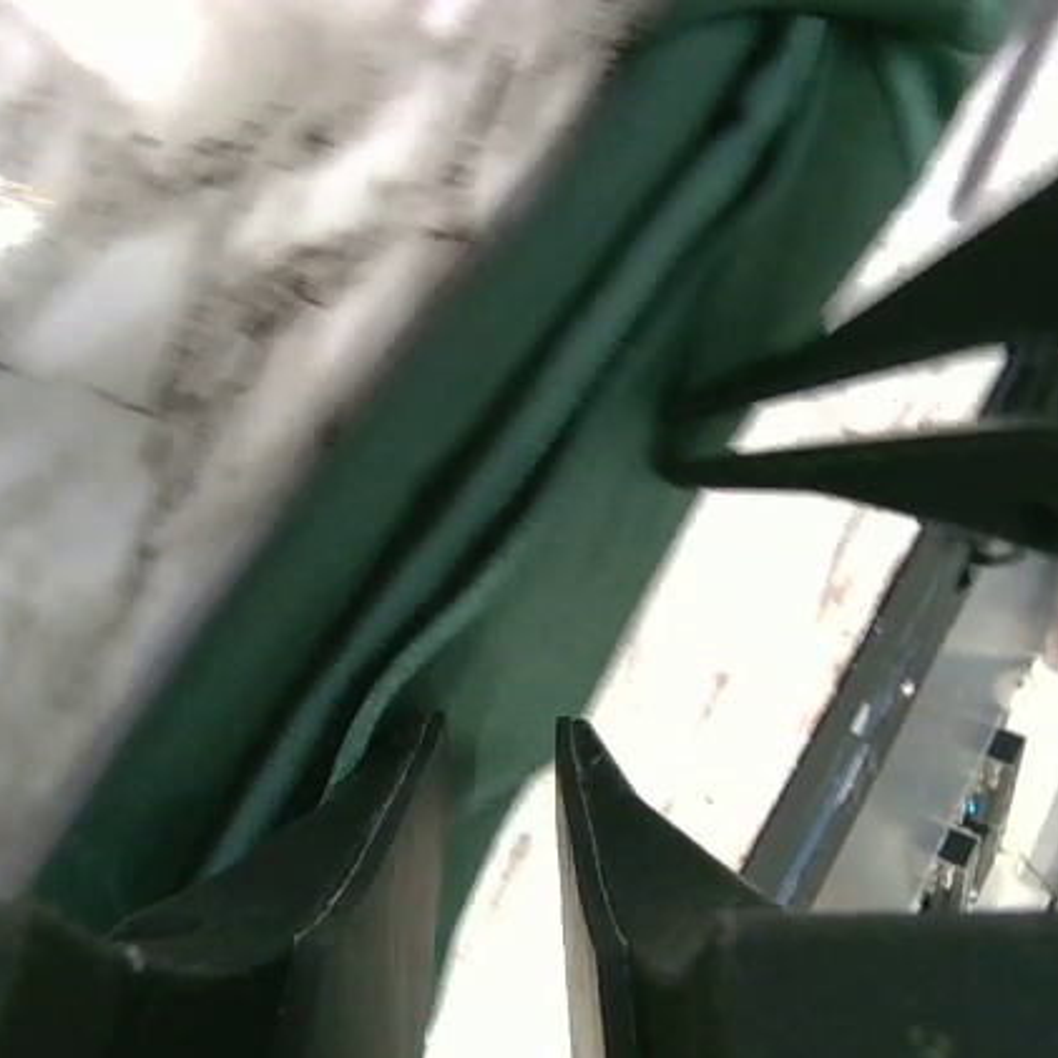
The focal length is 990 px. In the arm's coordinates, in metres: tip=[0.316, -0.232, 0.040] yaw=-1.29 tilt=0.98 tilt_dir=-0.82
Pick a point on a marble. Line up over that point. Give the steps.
Marble: pixel (79, 257)
Going straight down, the gripper lands at: (432, 709)
Error right in the picture: about -0.040 m
Error up in the picture: about 0.072 m
Picture right, in the arm's axes = (cos(yaw), sin(yaw)) = (cos(-1.29), sin(-1.29)) = (0.277, -0.961)
Picture up, in the arm's axes = (-sin(yaw), cos(yaw)) = (0.961, 0.277)
Move = error right * picture right + error up * picture up = -0.040 * (0.277, -0.961) + 0.072 * (0.961, 0.277) = (0.058, 0.058) m
Goal = tip + move = (0.316, -0.232) + (0.058, 0.058) = (0.374, -0.174) m
Length of the move = sqrt(0.058^2 + 0.058^2) = 0.082 m
Already lined up (within 0.02 m)? 0.082 >= 0.02, so no
